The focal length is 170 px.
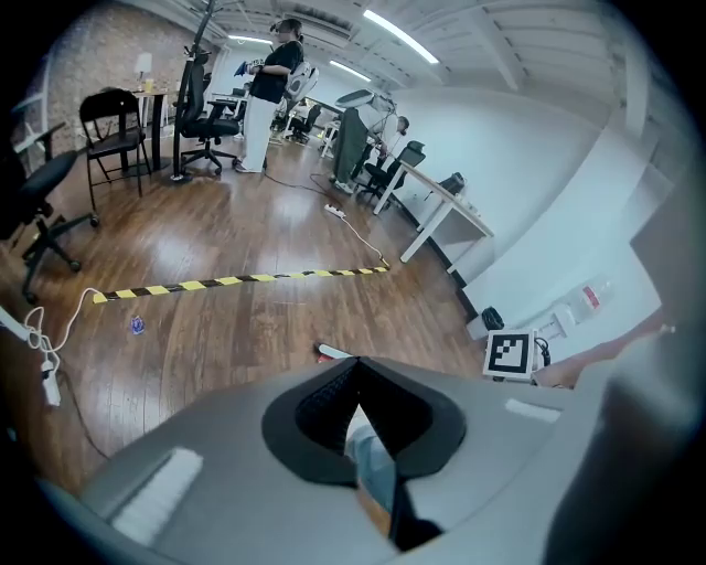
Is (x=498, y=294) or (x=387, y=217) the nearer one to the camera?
(x=498, y=294)

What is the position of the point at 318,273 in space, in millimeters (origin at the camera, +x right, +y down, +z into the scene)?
(-213, -38, 1013)

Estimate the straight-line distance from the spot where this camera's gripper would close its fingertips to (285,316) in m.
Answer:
0.723

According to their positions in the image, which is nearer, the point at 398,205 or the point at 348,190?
the point at 348,190

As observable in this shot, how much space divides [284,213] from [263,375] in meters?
1.166

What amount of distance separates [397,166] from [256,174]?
2054 mm

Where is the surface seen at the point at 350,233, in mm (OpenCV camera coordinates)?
(-24, -426, 1511)

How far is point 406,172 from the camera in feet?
7.030

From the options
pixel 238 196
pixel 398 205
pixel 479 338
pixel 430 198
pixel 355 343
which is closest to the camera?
pixel 355 343

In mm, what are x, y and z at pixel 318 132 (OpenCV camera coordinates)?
(-1072, -4554, 4131)

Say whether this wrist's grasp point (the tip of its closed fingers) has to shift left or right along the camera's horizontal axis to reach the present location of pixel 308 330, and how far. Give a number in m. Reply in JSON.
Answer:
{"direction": "left", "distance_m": 0.218}

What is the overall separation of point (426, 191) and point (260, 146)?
8.325 feet

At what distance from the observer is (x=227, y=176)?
1.247 metres

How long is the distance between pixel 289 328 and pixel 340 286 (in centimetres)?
41.7

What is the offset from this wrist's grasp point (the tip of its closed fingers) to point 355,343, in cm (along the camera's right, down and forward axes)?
(0.7, 27.8, 71.0)

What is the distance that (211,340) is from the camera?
0.517 meters

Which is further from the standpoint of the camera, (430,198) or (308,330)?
(430,198)

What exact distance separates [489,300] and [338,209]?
1.844m

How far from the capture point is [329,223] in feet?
4.766

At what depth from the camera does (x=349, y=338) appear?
0.824m

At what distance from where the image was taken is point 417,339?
103.6cm

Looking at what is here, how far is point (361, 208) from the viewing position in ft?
6.822

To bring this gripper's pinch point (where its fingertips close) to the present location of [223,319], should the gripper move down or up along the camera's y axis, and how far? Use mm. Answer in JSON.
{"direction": "down", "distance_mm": 118}

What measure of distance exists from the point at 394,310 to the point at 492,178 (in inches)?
86.31

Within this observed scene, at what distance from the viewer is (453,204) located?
1174 mm

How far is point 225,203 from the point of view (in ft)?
3.308

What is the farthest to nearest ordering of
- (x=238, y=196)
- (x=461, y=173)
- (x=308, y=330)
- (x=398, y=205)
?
1. (x=398, y=205)
2. (x=461, y=173)
3. (x=238, y=196)
4. (x=308, y=330)
